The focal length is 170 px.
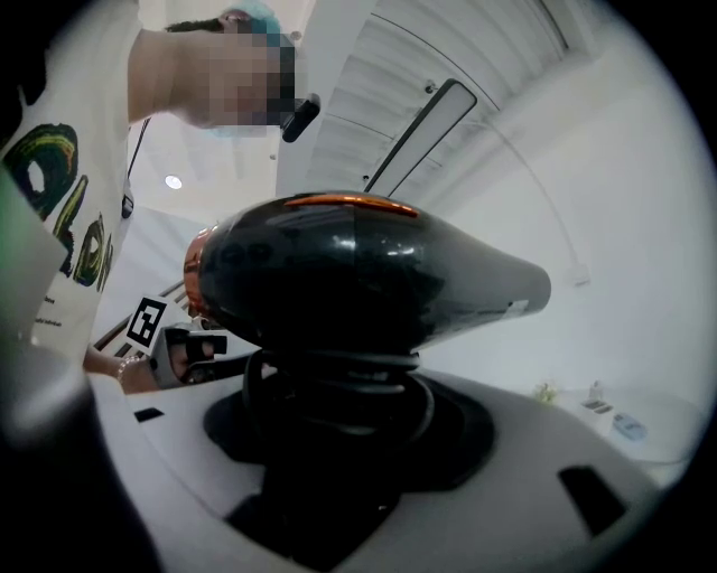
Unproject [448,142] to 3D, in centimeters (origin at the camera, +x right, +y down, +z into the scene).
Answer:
(82.7, -129.7, 115.5)

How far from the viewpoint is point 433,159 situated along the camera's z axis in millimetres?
1348

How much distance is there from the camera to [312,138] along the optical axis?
89.8 centimetres

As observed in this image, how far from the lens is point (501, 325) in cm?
90.7

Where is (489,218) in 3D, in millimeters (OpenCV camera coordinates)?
(986, -499, 1036)

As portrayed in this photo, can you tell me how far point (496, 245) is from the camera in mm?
987

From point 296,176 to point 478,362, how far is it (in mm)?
2032

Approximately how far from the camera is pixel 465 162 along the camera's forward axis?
1.168 meters

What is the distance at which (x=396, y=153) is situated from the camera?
95.2 cm

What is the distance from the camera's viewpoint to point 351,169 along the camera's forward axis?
1.467 metres

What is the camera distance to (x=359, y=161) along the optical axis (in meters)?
1.381

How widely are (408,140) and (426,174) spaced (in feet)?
2.819

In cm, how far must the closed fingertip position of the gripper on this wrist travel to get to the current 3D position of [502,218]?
141.9

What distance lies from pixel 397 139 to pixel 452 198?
0.722 metres

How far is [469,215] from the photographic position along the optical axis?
1189 mm

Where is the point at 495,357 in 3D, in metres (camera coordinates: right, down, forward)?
(0.935, 0.493, 0.906)

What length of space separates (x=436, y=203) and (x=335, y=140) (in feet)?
3.687

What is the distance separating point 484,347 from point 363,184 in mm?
1868

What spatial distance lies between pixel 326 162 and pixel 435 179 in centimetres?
112.0
